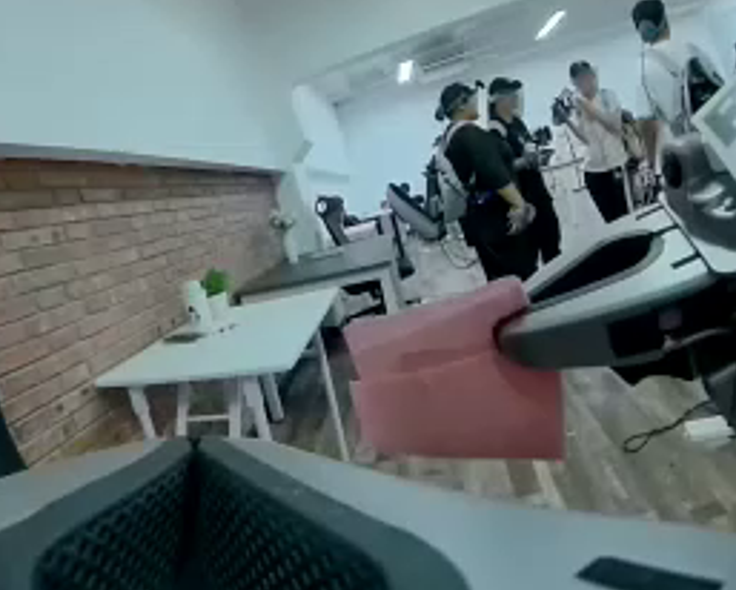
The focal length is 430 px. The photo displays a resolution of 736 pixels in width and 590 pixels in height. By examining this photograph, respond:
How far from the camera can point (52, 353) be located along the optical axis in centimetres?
102.0

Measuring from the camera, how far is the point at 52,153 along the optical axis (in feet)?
3.277

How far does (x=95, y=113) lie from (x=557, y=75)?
5.564 metres

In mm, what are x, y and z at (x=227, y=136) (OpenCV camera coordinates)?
(-824, -987, 2420)

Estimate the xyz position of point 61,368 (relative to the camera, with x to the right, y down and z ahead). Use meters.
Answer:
(-0.878, 0.254, 1.046)

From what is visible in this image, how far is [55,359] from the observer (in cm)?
102.9

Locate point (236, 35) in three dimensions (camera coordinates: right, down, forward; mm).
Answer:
(-1031, -2307, 3239)

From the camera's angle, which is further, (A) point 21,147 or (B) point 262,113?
(B) point 262,113

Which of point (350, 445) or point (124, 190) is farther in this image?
point (350, 445)

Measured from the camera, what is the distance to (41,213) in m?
1.043

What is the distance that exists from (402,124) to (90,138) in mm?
4697

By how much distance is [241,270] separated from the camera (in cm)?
268.8

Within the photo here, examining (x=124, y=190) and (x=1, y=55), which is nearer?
(x=1, y=55)

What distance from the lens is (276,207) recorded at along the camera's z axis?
12.574 ft

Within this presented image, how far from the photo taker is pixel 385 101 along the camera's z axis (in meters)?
5.276

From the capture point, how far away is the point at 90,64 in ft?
3.837

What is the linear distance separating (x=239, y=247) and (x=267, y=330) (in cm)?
141.9

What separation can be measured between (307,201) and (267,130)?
0.744 meters

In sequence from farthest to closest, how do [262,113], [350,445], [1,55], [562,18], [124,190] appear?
[562,18] > [262,113] > [350,445] > [124,190] > [1,55]

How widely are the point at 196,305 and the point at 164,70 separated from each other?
47.91 inches

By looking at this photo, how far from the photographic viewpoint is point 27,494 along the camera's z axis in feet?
0.205

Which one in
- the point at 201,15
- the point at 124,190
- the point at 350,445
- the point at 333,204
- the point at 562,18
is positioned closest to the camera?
the point at 124,190

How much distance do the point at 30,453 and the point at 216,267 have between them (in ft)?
5.122
